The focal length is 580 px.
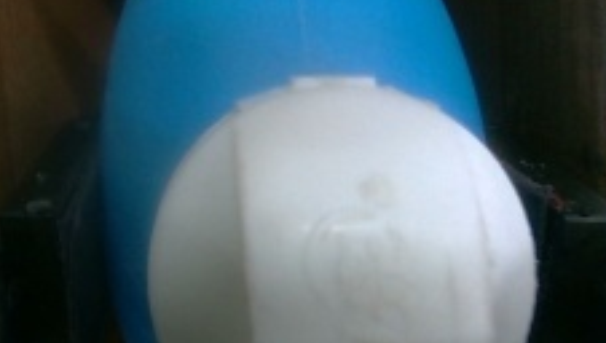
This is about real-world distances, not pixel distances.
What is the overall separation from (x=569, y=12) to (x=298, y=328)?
2.60 inches

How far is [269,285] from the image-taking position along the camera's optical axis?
2.06 inches

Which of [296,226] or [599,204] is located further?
[599,204]

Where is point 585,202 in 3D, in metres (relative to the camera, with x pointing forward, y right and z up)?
(0.075, 0.033, -0.003)

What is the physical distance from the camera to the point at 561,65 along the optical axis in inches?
3.70

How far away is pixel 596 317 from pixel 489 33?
0.043 metres

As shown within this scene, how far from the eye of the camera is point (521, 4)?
0.102 metres

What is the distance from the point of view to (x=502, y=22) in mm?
93

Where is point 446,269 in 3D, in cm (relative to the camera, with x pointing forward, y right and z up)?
(5.4, 1.2, -0.8)

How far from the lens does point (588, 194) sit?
0.251 feet

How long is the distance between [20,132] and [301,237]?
0.173 feet

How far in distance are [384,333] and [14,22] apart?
0.226ft

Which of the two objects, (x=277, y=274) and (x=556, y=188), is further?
(x=556, y=188)

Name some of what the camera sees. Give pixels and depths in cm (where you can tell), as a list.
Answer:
- white cap (352,261): 5.2 cm
- blue bottle (285,44)

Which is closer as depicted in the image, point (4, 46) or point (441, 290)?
point (441, 290)

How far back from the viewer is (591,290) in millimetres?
77

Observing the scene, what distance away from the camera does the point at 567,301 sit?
3.04 inches

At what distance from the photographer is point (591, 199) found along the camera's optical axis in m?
0.075
